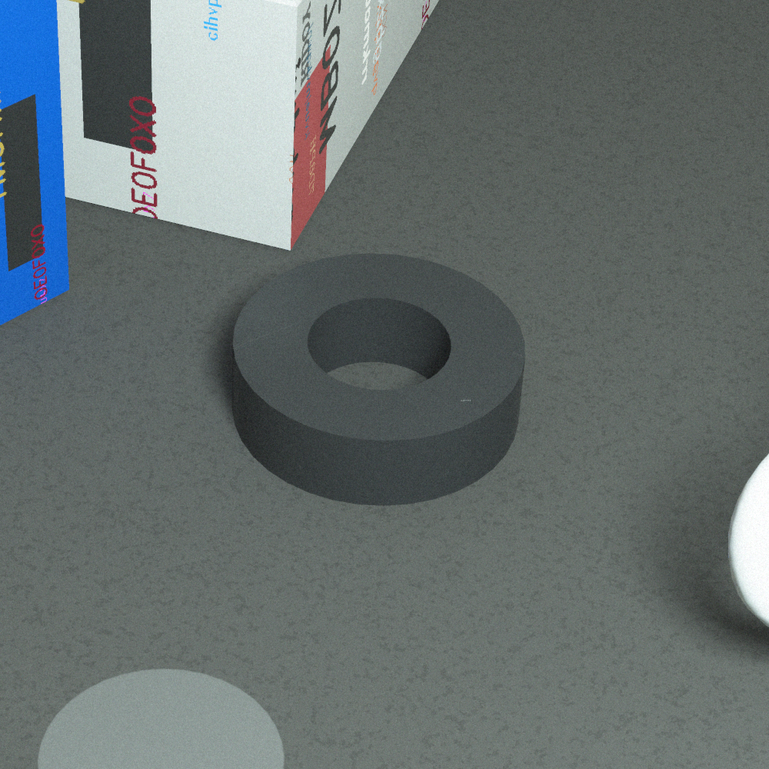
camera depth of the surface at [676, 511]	558 mm
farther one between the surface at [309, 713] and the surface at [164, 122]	The surface at [164, 122]
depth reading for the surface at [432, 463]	550 mm
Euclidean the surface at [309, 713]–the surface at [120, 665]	40 mm
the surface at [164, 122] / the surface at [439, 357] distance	91 mm
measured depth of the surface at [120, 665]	516 mm
